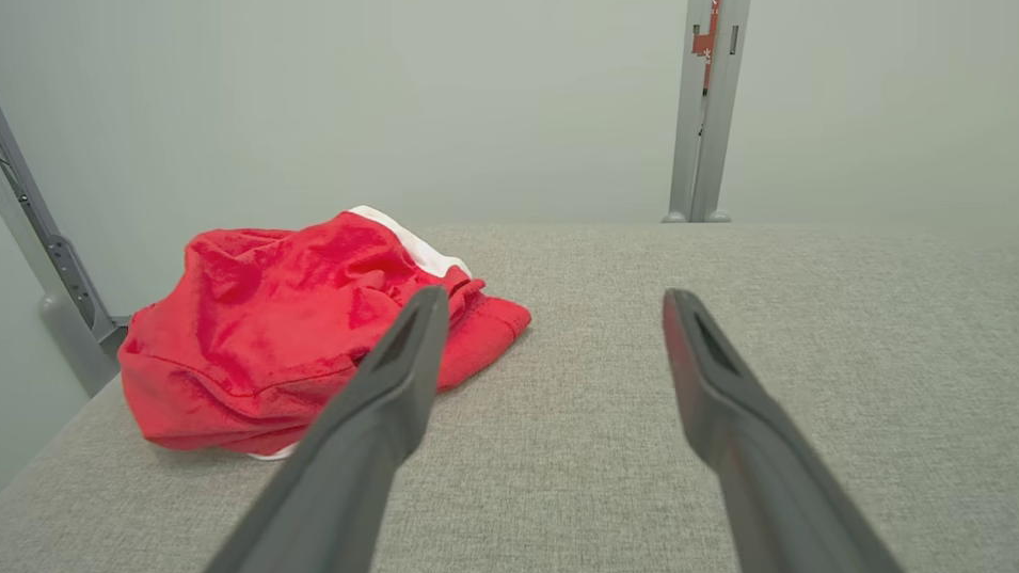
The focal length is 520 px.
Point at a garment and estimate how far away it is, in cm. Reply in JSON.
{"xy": [242, 351], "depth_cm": 24.6}
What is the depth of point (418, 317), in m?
0.10
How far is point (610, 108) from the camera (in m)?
0.71
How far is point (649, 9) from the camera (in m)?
0.65
